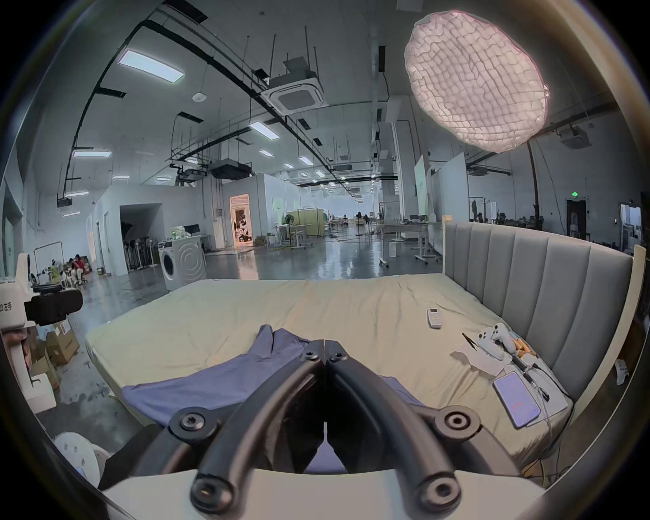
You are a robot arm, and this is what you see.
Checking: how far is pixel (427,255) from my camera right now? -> 362 centimetres.
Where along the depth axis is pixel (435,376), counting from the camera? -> 39 centimetres.
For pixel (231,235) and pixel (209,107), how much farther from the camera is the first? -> 343 centimetres.
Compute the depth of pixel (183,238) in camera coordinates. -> 243 centimetres.
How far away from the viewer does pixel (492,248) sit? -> 59 centimetres.
